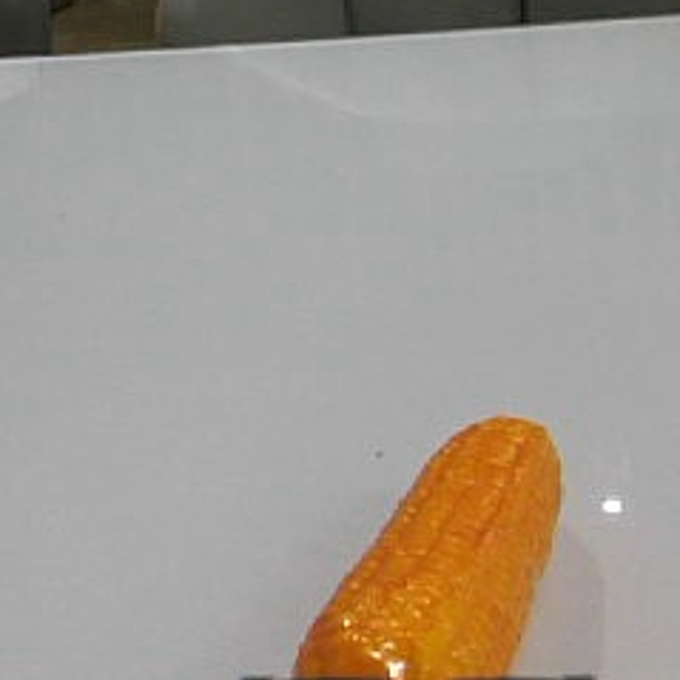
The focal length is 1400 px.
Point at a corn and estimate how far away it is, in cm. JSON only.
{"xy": [428, 613], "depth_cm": 31.7}
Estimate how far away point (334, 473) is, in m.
0.45
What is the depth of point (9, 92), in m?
0.81
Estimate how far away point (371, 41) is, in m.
0.84
